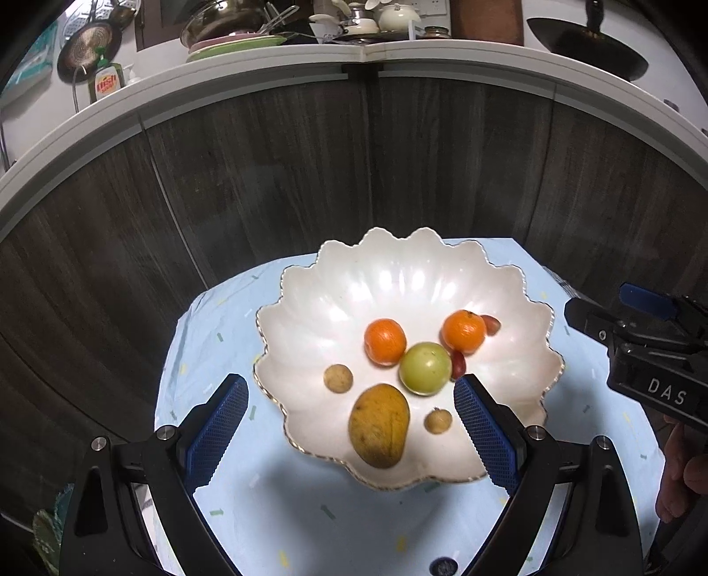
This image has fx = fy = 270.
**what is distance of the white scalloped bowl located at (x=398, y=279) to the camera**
about 32.6 cm

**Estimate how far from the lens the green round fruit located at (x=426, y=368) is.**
about 21.8 cm

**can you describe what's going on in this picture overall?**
a big white bowl with a wavy edge sits on a light blue covering, holding a mix of fruit in different colours. black gripper jaws with blue pads reach in from the bottom, and another gripper-like device marked das is at the right with a hand near it. behind it all are dark wood-look cabinets and a counter with pans and dishes.

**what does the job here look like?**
it looks like handheld grippers are being used to pick up or place fruit in a bowl.

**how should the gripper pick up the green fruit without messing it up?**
close the jaws gently around its sides and lift it straight up so it doesn't get bruised or knock the fruit next to it.

